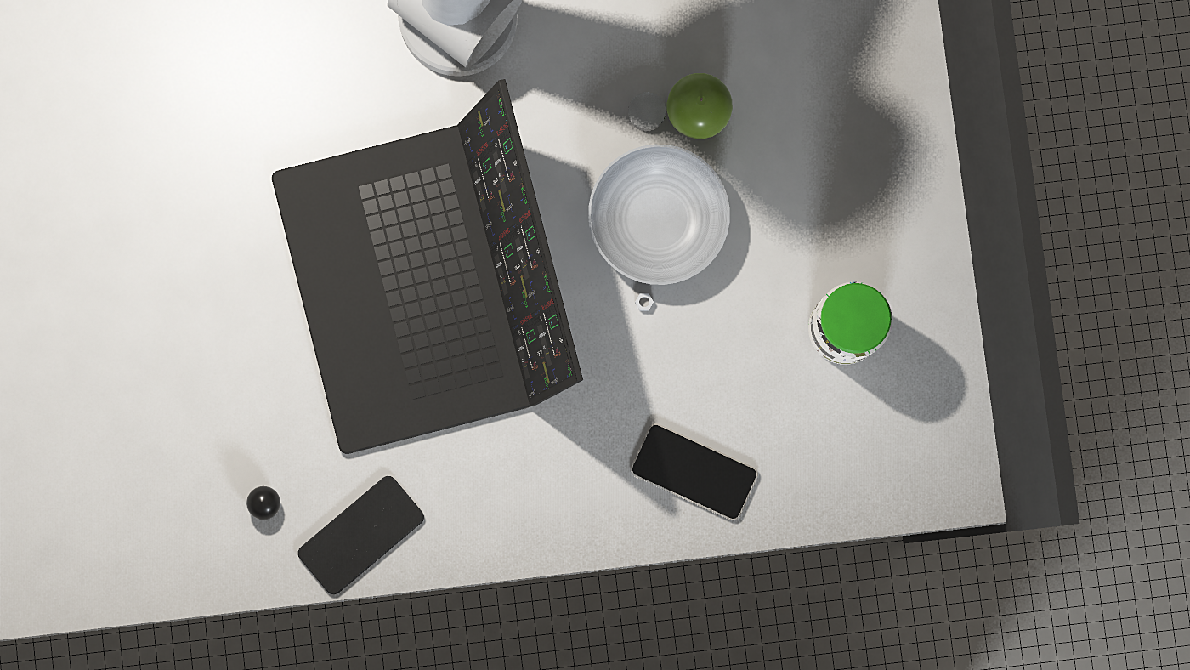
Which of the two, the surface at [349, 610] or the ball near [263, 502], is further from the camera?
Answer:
the surface at [349, 610]
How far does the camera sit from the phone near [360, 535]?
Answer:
approx. 3.08 m
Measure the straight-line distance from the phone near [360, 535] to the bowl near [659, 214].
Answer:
approx. 0.52 m
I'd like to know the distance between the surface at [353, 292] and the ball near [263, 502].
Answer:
approx. 0.27 m
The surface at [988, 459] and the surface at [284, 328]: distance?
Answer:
approx. 0.85 m
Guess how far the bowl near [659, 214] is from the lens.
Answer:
approx. 3.12 m
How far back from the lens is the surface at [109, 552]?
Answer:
approx. 3.08 m
